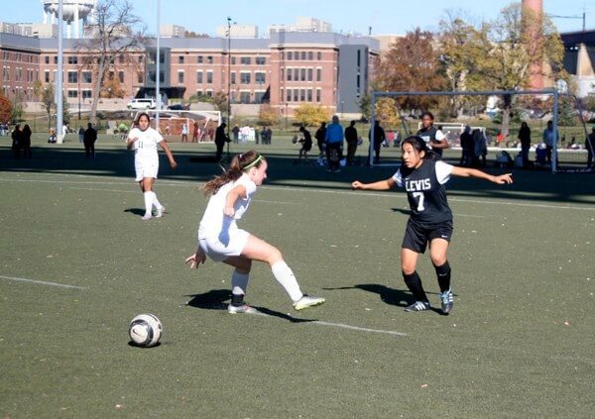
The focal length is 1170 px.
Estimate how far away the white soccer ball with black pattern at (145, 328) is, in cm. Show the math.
Endpoints: (145, 313), (145, 347)
Actual size ≈ 25.1 cm
Apparent size = 347 − 313 = 34 px
Depth = focal length × actual size ÷ apparent size = 1170 × 25.1 ÷ 34 = 863.7 cm
